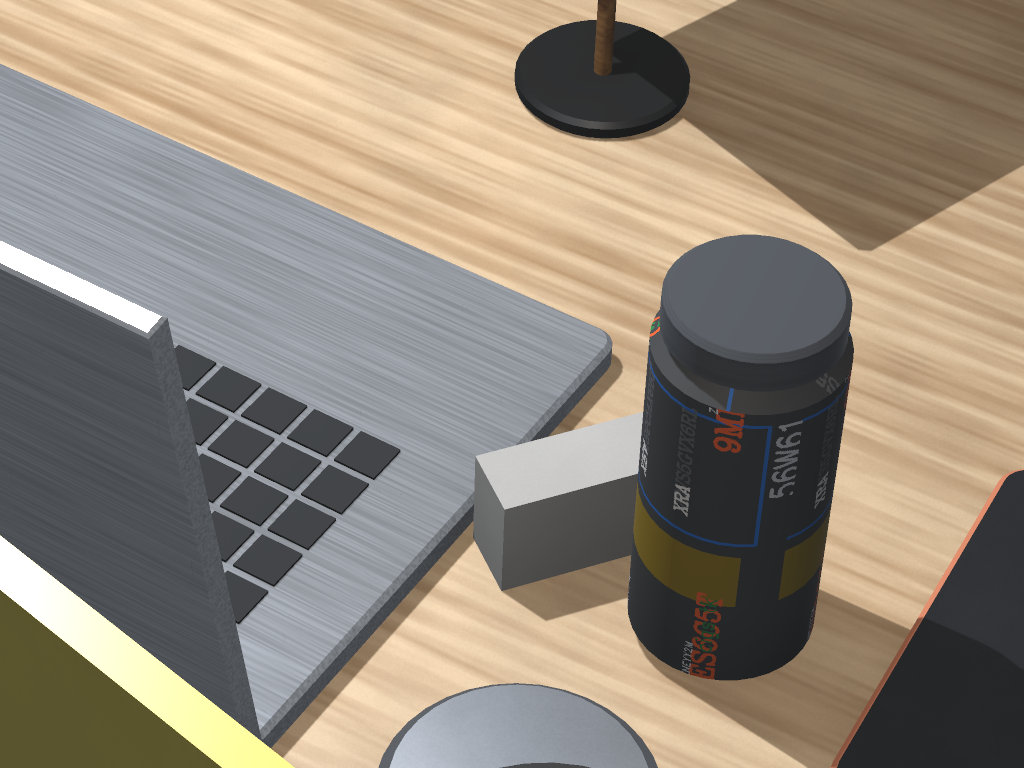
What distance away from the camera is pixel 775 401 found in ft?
2.783

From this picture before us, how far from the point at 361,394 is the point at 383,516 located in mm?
58

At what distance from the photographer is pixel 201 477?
0.796m

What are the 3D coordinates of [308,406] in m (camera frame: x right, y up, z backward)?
(-0.069, -0.008, -1.003)

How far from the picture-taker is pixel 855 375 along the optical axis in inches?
40.92

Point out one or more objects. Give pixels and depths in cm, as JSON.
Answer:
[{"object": "block", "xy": [558, 502], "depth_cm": 94.2}]

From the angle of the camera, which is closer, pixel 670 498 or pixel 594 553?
pixel 670 498

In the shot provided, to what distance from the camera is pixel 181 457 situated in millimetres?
781

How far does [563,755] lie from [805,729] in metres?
0.094

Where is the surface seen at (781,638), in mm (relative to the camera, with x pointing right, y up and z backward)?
(84, -79, -923)

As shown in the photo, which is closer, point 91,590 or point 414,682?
point 91,590

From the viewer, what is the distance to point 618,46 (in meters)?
1.159

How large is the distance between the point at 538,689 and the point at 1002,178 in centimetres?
33.9

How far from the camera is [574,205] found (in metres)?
1.101

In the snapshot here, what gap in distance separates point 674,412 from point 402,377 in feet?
0.575

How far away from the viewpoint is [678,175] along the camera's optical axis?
1.115 meters

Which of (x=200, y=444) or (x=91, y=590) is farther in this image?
(x=200, y=444)

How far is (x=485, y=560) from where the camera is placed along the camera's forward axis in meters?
0.970
